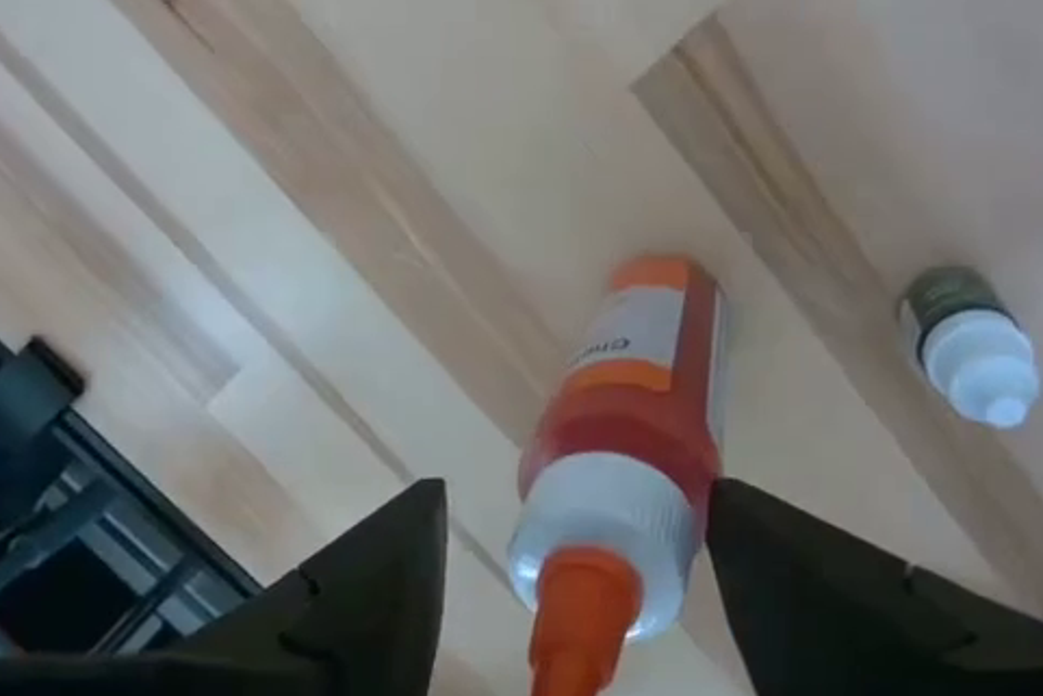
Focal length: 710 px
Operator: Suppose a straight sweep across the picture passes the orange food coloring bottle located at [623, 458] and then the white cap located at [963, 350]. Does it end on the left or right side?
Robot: right
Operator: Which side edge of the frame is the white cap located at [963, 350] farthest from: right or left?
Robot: left
